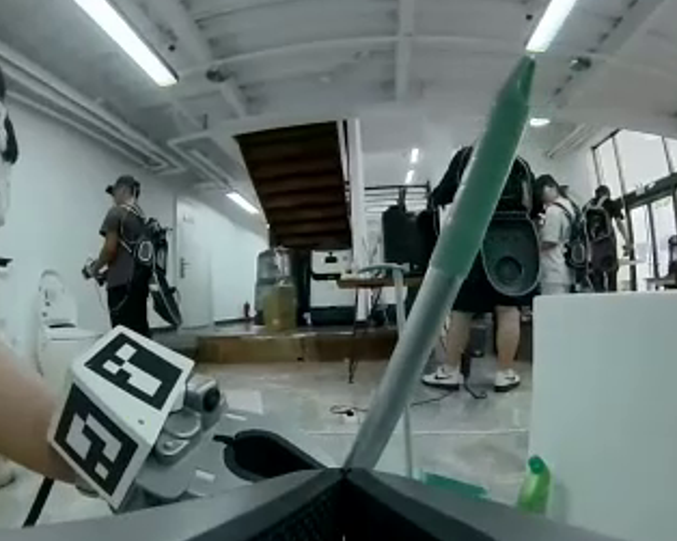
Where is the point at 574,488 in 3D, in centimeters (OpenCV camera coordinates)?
(46.0, 40.8, 44.9)

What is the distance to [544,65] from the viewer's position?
2675 millimetres

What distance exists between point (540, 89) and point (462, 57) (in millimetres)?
1056

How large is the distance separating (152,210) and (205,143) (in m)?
1.128

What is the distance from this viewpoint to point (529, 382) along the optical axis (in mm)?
1847

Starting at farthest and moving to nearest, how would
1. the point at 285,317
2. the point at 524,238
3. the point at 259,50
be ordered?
the point at 285,317, the point at 259,50, the point at 524,238

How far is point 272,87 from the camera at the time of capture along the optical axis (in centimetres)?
324.0

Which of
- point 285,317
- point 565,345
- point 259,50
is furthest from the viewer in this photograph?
point 285,317

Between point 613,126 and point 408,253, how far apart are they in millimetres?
3359

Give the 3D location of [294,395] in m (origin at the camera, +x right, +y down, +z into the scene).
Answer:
(-0.281, 0.768, 1.900)

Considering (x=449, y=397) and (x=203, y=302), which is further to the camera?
(x=203, y=302)

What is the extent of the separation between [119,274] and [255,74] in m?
2.247

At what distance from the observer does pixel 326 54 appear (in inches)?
109.99

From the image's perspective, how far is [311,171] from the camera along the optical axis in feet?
14.187

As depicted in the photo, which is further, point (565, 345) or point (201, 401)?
point (565, 345)

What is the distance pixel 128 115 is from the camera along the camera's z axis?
3.142 meters

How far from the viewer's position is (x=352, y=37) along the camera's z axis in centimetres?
258.9

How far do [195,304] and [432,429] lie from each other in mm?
4648

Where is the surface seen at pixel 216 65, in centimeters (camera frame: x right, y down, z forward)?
(-103.0, -175.9, 253.0)

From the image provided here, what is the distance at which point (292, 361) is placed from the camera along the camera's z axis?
3.122m

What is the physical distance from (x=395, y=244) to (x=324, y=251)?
6.393 feet

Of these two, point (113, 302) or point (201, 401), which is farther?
point (113, 302)

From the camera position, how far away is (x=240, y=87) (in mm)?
3195
